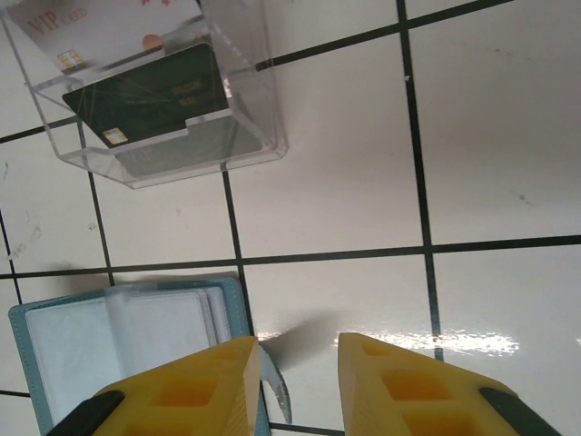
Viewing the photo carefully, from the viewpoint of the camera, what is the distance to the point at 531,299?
154mm

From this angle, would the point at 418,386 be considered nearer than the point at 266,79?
Yes

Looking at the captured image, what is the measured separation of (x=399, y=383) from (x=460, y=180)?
11.5cm

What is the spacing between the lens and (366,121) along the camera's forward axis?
167 millimetres

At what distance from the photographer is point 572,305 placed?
14.9 centimetres

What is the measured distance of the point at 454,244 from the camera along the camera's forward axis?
16.2cm

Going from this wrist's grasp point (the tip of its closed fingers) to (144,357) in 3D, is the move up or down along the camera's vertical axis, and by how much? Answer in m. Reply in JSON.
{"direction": "down", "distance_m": 0.050}

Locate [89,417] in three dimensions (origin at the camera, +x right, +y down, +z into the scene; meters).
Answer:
(-0.032, 0.031, 0.057)

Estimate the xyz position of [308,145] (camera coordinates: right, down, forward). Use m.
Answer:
(0.009, -0.038, 0.178)

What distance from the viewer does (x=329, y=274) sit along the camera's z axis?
185 millimetres

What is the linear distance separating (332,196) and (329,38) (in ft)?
0.24

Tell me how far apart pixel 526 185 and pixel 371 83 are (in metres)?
0.08

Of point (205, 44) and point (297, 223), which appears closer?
point (205, 44)

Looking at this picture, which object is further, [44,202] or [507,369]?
[44,202]

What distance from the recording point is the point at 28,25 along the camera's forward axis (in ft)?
0.52

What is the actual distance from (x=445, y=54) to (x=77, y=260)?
0.25m

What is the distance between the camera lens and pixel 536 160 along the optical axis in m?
0.15

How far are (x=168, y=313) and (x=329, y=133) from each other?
13.9cm

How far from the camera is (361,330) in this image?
183 mm

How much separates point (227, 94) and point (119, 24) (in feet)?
0.19

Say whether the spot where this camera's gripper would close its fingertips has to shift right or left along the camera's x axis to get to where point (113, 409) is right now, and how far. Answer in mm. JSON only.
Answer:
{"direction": "left", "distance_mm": 31}

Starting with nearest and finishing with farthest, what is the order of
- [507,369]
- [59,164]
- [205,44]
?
[205,44] < [507,369] < [59,164]

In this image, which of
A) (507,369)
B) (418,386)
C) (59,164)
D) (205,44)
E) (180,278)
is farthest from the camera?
(59,164)

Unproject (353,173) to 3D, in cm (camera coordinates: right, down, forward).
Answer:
(3.0, -2.3, 17.3)

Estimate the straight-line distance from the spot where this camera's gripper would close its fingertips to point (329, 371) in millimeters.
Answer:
112

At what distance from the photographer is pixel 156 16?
148mm

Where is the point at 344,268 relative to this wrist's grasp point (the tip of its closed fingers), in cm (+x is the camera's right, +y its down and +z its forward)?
(2.5, -1.1, 8.8)
